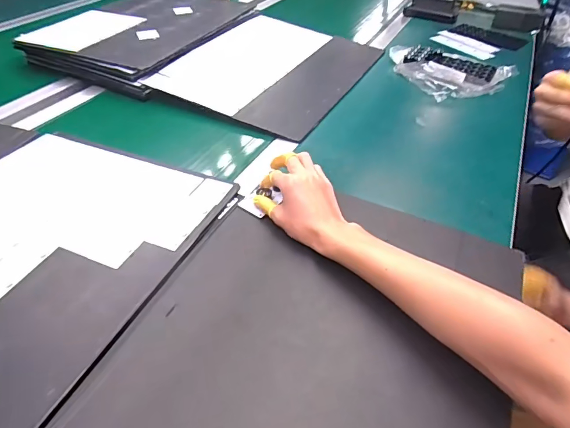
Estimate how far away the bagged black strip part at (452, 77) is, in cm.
86.7
